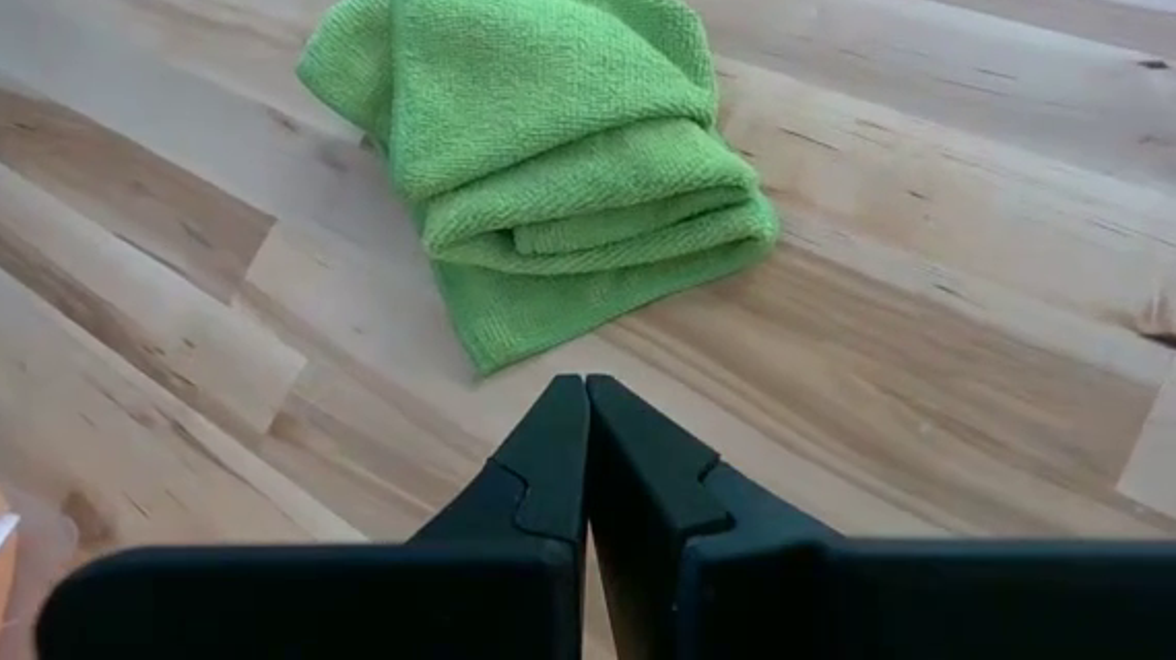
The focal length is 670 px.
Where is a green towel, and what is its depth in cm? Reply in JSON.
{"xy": [508, 58], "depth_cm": 22.2}
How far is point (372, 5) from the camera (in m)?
0.241
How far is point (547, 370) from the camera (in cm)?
24.5
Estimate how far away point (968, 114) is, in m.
0.226
